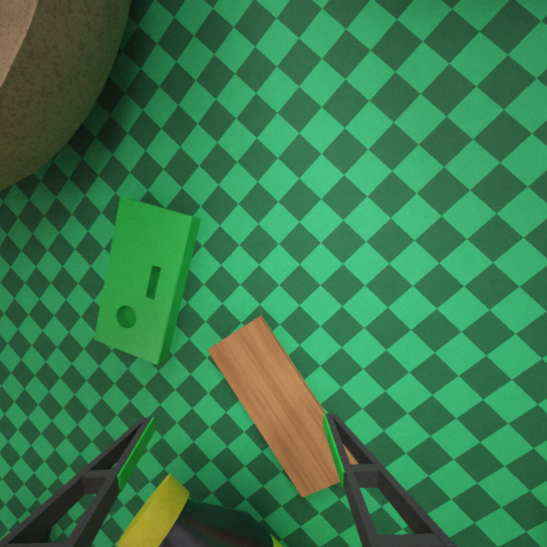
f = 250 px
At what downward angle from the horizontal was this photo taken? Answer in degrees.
79°

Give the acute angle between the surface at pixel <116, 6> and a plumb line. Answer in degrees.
26°

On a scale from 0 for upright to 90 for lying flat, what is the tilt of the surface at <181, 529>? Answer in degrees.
21°

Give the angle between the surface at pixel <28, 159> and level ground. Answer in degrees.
65°

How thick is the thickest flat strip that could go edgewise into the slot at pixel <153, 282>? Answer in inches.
0.2 inches

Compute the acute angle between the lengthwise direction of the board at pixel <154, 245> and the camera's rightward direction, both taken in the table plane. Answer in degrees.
74°

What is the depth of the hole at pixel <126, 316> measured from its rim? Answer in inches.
0.2 inches

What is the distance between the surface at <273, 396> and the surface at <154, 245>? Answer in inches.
3.7 inches

